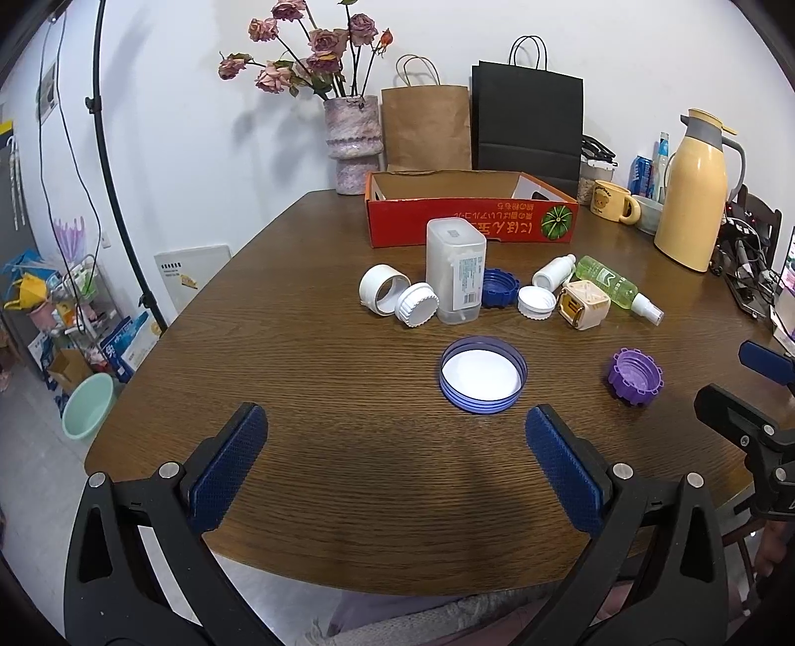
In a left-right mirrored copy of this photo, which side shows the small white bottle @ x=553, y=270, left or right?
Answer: Left.
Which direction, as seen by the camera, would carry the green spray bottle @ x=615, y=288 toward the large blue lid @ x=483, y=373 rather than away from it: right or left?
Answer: Left.
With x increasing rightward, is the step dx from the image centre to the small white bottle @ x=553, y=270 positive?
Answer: Yes.
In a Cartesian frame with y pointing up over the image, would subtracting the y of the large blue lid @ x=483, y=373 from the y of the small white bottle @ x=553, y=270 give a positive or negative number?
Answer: Positive.
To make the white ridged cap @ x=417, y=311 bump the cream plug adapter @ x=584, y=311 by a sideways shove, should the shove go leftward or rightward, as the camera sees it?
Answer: Rightward.
